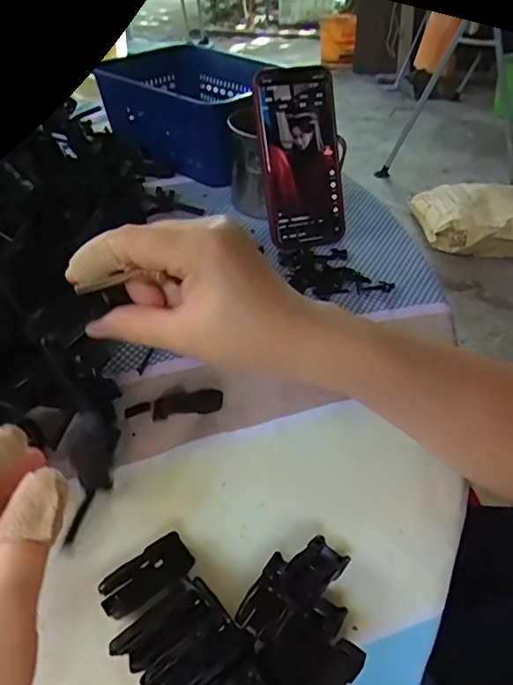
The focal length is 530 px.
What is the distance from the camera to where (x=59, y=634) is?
25.3 cm

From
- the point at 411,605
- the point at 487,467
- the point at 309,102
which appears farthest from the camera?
the point at 309,102

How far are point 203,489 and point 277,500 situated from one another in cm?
4.4

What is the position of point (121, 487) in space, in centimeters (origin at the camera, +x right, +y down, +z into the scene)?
(-8.0, 8.6, 31.5)

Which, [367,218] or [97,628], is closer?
[97,628]

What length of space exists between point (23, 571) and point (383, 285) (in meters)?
0.367

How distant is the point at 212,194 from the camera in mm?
617

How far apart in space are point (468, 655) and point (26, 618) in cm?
29.5

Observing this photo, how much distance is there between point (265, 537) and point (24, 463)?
0.135 metres

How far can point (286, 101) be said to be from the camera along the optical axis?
1.628 ft

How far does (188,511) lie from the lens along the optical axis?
304mm

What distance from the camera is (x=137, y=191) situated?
1.928ft

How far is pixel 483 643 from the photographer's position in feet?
1.112

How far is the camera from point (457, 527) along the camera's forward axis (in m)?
0.305

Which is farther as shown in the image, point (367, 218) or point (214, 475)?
point (367, 218)

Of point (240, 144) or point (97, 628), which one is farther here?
point (240, 144)

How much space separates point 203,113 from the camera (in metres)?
0.580

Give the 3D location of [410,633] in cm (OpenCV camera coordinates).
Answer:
(7.5, 14.1, 25.9)

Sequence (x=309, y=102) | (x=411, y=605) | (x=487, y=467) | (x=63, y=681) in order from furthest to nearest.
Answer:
(x=309, y=102)
(x=487, y=467)
(x=411, y=605)
(x=63, y=681)

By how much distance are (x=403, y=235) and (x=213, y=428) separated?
30.4 centimetres

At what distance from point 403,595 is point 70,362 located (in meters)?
0.235

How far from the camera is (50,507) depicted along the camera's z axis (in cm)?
19.9

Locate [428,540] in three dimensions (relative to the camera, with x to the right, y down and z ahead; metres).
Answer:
(0.096, 0.110, 0.296)
